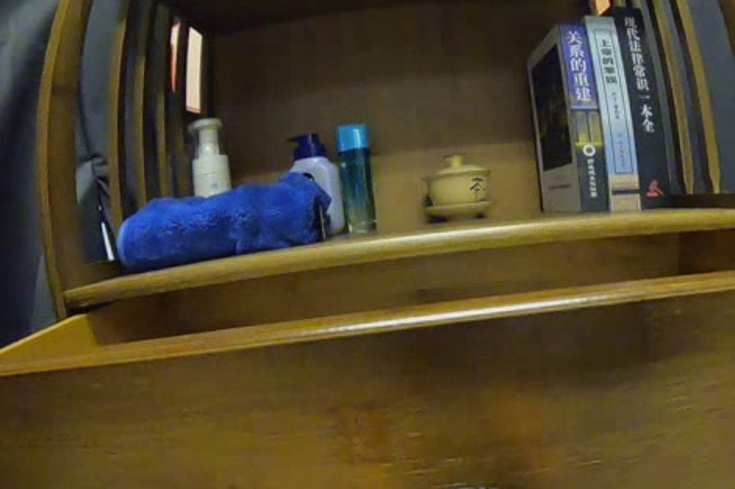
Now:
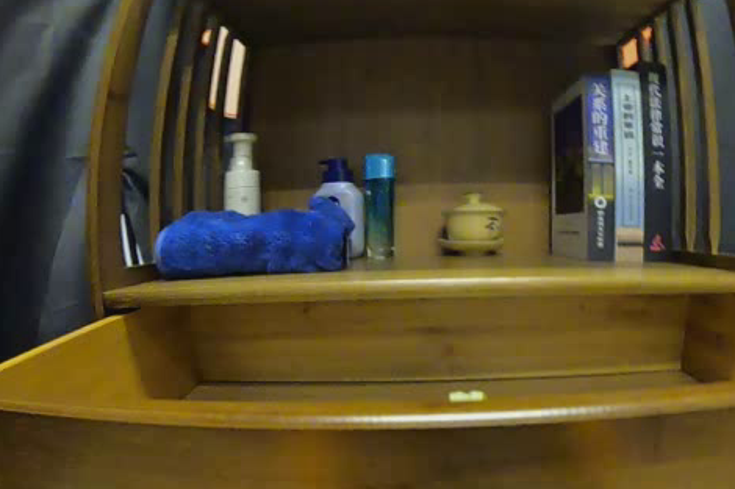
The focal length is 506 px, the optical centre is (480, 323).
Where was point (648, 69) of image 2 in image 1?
[623, 14]
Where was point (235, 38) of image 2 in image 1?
[190, 27]
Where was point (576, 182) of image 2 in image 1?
[561, 133]
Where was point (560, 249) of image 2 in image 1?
[552, 205]
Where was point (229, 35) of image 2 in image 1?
[182, 24]
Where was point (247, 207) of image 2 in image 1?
[216, 192]
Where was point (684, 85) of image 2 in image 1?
[663, 27]
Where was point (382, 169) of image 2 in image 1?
[355, 139]
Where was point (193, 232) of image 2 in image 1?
[154, 218]
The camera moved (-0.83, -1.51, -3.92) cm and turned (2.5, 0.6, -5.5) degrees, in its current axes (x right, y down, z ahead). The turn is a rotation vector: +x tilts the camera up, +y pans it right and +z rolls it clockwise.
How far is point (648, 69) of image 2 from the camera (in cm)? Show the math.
Same point in image 1: (623, 14)
Lens distortion: too large to triangulate
Estimated depth: about 50.9 cm
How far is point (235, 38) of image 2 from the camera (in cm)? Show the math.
Same point in image 1: (190, 27)
Lens distortion: too large to triangulate
Estimated depth: about 51.4 cm
